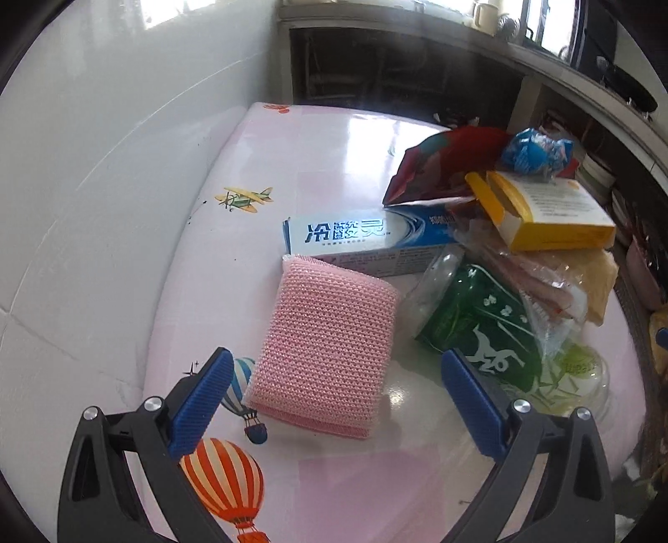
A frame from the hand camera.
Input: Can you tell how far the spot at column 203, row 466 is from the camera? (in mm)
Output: About 111 millimeters
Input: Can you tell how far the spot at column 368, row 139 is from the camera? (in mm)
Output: About 321 millimeters
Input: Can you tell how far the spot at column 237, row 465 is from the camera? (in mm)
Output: About 116 millimeters
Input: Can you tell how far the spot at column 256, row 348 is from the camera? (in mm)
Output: About 160 millimeters
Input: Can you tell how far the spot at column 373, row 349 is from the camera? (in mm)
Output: About 129 millimeters
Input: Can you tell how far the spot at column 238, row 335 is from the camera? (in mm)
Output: About 163 millimeters
